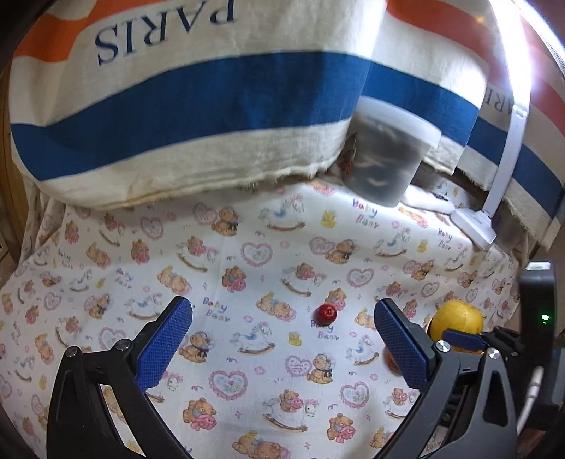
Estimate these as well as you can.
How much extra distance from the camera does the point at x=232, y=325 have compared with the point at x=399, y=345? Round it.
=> About 15 centimetres.
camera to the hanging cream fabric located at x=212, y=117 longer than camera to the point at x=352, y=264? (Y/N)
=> N.
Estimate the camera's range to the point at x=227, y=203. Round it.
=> About 22 centimetres.
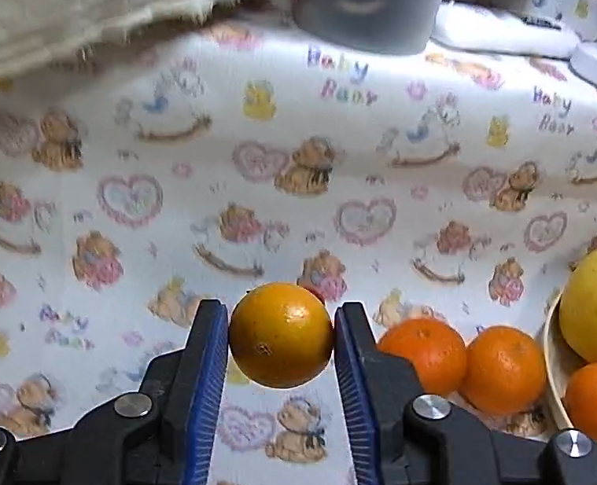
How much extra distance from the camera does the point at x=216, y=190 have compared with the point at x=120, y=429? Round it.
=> About 18 centimetres.
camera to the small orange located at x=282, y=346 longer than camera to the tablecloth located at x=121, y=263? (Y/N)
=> N.
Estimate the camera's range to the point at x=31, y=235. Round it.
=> About 25 centimetres.
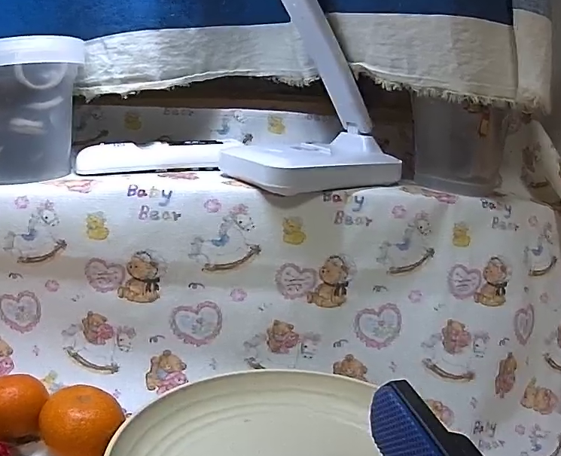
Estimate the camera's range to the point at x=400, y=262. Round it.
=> About 33 centimetres.
